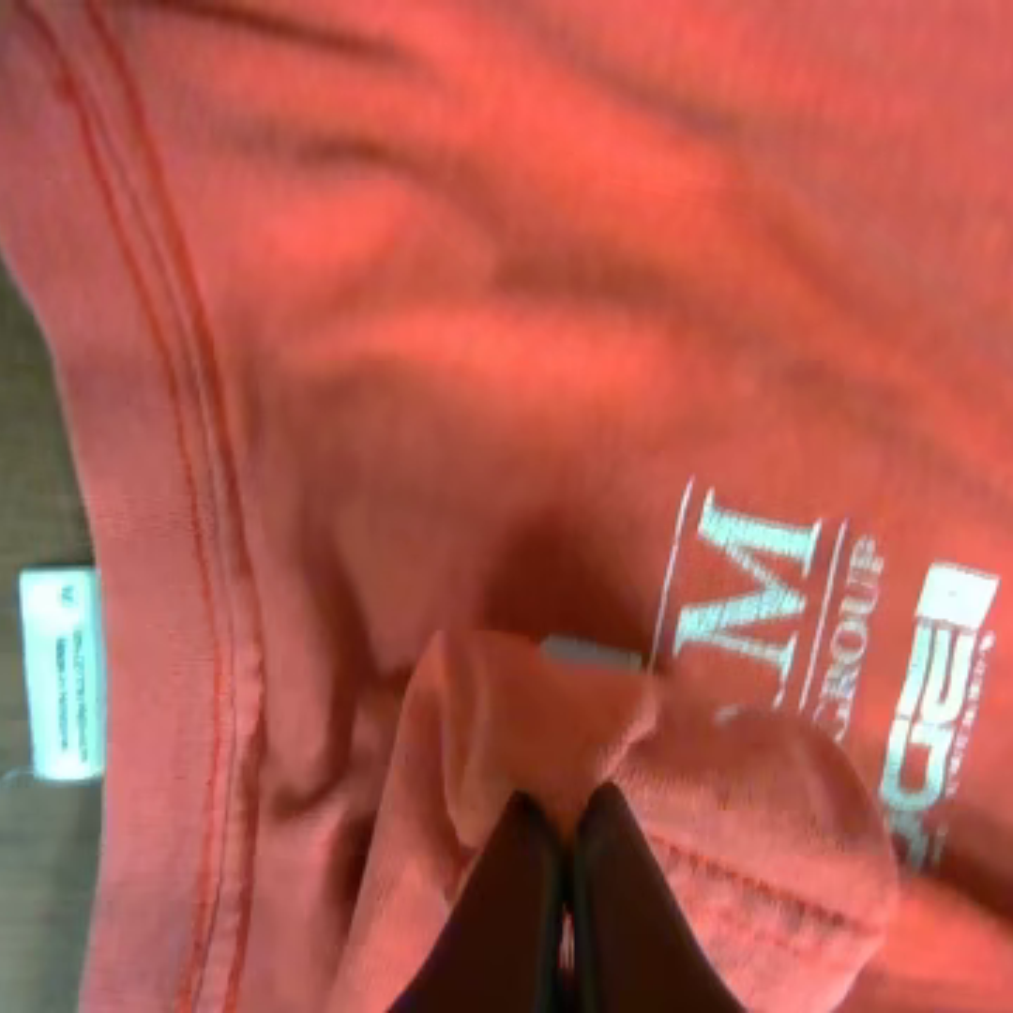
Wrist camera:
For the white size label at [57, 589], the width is 0.012 m.
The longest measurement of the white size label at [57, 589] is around 0.035 m.
